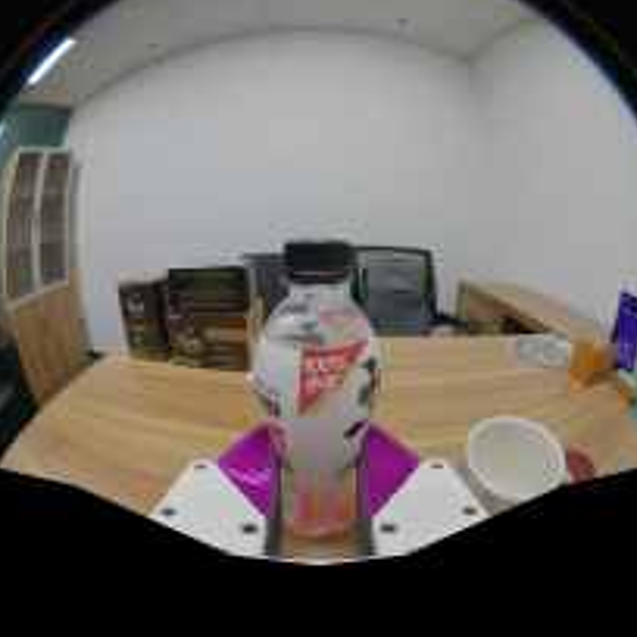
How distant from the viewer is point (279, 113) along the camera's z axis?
130.7cm

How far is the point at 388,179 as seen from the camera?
1.447m

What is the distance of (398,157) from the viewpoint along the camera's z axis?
1.403 meters

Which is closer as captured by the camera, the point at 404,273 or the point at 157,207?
the point at 404,273

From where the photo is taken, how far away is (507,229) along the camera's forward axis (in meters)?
1.362

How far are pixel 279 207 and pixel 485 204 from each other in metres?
1.363

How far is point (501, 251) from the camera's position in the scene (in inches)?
57.43

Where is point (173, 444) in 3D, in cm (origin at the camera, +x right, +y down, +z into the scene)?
(-16.3, 14.2, 25.1)

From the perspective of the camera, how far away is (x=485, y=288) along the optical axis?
1100 mm

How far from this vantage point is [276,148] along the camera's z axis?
1382 mm

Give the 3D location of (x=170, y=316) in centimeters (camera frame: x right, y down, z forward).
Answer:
(-23.9, -0.2, 39.6)

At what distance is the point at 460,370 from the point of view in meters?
0.421

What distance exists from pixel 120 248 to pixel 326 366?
2.070 m

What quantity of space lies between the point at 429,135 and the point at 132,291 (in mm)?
1801

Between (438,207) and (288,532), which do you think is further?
(438,207)

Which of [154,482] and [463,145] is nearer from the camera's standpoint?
[154,482]

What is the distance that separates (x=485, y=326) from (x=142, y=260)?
2.041 m

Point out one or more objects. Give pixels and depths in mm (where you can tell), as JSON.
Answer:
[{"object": "white paper cup", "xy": [516, 460], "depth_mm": 159}, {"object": "wooden cabinet", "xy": [35, 257]}, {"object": "purple card", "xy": [626, 323]}, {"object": "wooden counter", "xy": [142, 432], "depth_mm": 258}, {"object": "bottle", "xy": [316, 407], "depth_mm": 98}]
